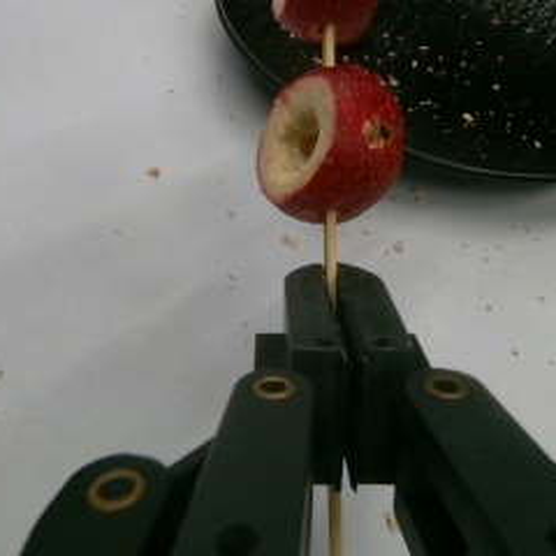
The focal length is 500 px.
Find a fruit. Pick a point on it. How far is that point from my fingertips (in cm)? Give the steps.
Where the fingertips would meet: pixel (319, 311), depth ≈ 11.4 cm
Fruit: pixel (327, 163), depth ≈ 8.1 cm
Forward = object depth - fingertip depth = 8.1 - 11.4 = -3.3 cm
Right of the fingertips ≈ -0.1 cm
Down from the fingertips ≈ -2.6 cm
Distance = sqrt(forward^2 + right^2 + down^2) = sqrt((-3.3)^2 + (-0.1)^2 + (-2.6)^2) = 4.2 cm
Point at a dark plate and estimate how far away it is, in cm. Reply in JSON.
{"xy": [527, 82], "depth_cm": 23.3}
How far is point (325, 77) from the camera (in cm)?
8.1
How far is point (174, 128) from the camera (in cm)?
19.3
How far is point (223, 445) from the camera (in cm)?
5.7
